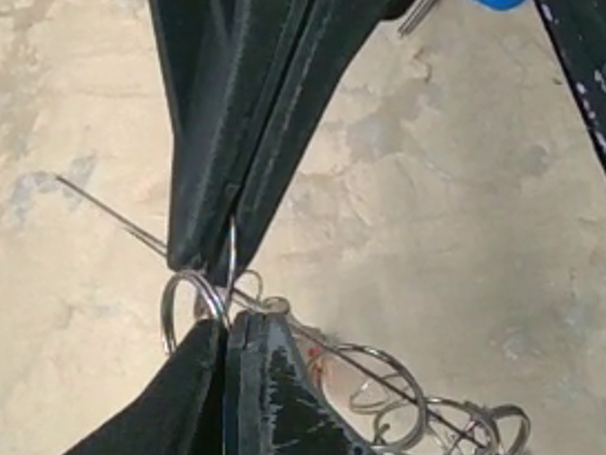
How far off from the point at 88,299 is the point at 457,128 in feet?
0.64

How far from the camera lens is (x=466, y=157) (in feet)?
1.31

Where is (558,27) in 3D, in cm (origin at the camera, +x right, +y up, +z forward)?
(10.7, 8.4, 40.1)

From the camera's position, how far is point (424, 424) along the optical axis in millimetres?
346

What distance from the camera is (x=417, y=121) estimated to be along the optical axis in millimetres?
418

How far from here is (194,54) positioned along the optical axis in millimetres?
184

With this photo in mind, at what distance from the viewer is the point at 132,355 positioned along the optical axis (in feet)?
1.43

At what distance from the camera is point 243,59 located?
15.3cm

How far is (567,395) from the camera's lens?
34.0 centimetres

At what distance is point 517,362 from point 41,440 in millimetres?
222

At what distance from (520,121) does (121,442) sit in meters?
0.32

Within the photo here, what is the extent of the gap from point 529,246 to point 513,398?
59mm

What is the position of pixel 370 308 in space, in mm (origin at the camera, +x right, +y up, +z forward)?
(27, -32, 390)

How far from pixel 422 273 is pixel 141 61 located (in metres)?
0.22

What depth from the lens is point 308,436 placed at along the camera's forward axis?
0.327ft

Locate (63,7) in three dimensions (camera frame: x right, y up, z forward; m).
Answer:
(-0.145, 0.133, 0.570)

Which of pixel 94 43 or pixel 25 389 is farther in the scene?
pixel 94 43

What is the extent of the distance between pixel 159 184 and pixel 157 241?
34 millimetres

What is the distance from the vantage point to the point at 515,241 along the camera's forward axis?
373 mm
